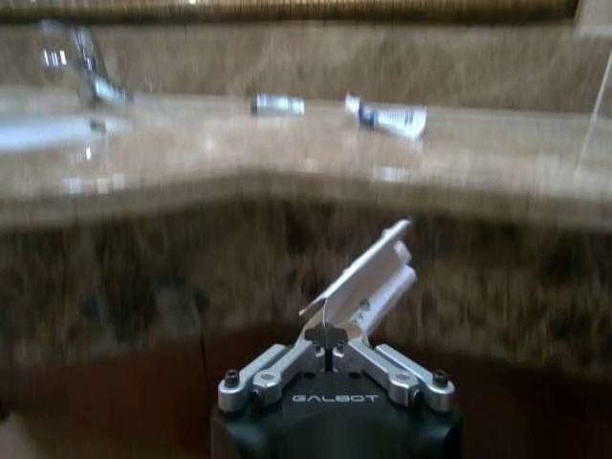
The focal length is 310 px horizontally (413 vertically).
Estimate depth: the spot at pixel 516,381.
399mm
